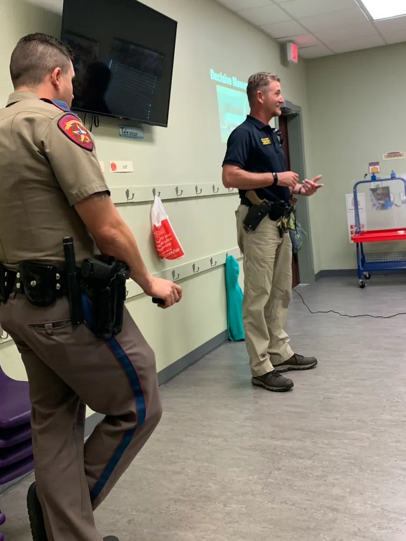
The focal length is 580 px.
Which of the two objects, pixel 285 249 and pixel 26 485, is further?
pixel 285 249

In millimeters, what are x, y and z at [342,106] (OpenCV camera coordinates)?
(1703, -2003, 6899)

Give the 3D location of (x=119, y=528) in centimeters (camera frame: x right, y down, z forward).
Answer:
(-29, 90, 207)

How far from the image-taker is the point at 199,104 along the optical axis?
4202 mm

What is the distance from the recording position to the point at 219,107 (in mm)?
4516

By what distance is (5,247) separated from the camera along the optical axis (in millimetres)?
1608

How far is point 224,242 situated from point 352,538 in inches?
115

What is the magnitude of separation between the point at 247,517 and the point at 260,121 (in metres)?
2.24

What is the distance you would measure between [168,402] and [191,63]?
7.74ft

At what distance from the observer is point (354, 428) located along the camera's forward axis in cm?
273

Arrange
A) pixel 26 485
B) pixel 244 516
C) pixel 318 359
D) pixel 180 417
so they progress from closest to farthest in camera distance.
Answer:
pixel 244 516
pixel 26 485
pixel 180 417
pixel 318 359

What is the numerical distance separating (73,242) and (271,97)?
2.16 meters

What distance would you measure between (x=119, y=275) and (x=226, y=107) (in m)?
3.38

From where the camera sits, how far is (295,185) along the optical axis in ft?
10.9

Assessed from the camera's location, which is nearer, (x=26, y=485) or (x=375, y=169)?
(x=26, y=485)

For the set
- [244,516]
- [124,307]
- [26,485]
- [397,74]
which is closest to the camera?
[124,307]

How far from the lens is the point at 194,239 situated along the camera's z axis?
13.5 ft

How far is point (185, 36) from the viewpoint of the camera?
157 inches

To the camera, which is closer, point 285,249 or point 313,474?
point 313,474

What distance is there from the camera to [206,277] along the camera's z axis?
4.27 meters

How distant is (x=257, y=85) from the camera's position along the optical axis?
11.0ft

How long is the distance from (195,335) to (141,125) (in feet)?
4.95

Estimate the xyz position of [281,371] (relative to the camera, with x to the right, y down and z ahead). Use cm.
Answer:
(49, 63, 364)
